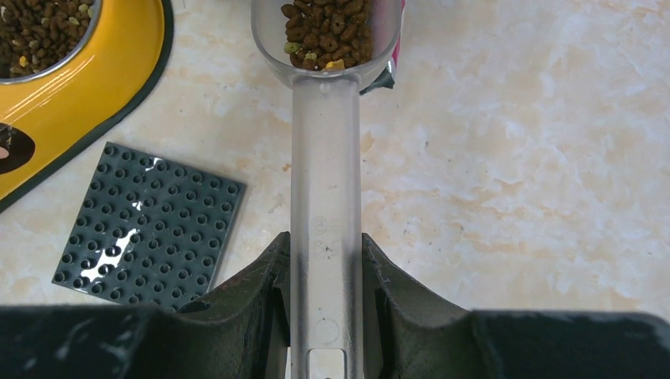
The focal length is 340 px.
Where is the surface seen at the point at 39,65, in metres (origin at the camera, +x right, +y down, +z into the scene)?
(-0.263, -0.113, 0.299)

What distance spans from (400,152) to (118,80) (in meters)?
0.254

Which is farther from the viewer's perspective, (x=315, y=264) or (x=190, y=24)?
(x=190, y=24)

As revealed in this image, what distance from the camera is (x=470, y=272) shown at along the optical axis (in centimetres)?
30.6

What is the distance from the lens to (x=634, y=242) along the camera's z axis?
0.314 metres

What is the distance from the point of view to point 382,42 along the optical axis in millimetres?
137

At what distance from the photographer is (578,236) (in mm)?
313

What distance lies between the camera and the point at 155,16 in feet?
1.004

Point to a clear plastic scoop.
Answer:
(325,198)

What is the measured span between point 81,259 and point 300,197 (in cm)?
26.6

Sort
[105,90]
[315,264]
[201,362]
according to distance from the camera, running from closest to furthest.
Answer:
1. [201,362]
2. [315,264]
3. [105,90]

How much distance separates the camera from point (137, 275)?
11.12 inches

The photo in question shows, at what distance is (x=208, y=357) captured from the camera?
4.6 centimetres

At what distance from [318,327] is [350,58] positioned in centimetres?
10.1

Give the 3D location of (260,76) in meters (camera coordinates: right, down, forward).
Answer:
(-0.070, -0.108, 0.317)

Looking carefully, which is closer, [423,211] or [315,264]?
[315,264]

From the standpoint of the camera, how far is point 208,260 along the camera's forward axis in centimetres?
29.0

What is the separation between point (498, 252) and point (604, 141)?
0.498ft
